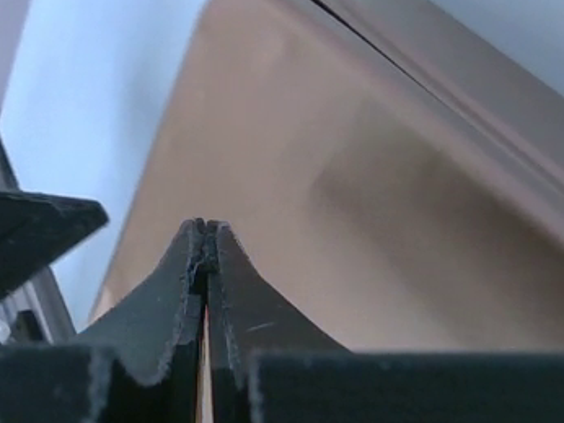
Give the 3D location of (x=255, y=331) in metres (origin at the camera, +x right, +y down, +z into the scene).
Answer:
(-0.004, 0.015, 0.082)

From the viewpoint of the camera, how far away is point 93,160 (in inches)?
16.11

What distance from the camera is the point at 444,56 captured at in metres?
0.169

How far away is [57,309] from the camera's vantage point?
0.472m

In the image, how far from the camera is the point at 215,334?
8.6cm

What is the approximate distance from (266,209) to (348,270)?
0.105ft

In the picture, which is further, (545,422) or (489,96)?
(489,96)

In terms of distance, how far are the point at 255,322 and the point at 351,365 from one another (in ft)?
0.169

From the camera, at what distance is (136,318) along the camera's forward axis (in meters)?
0.086

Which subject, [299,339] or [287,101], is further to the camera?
[287,101]

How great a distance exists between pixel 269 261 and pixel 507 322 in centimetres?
6.9

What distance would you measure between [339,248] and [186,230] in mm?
45

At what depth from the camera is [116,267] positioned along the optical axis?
0.251 m

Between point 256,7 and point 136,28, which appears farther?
point 136,28

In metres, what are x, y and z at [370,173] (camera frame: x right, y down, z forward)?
(0.020, -0.009, 0.152)

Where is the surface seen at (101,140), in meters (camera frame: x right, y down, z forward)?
(-0.115, -0.045, 0.397)

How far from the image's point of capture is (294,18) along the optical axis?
166 millimetres

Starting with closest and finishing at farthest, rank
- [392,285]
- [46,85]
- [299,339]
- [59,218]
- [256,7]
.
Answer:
[299,339], [392,285], [256,7], [59,218], [46,85]

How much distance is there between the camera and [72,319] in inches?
17.80

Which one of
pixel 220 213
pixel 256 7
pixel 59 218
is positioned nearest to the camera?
pixel 256 7

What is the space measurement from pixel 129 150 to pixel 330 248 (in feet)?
0.780

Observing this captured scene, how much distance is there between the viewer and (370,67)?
0.496ft

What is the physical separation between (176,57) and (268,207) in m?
0.177
